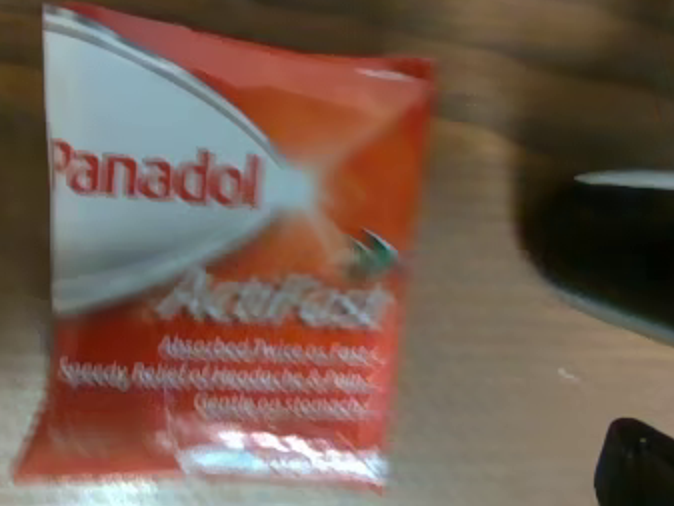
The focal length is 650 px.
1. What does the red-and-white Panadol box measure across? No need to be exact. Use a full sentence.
The real-world width of the red-and-white Panadol box is close to 0.06 m.
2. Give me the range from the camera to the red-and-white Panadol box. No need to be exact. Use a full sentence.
Measured from the camera, the red-and-white Panadol box is 0.11 m away.
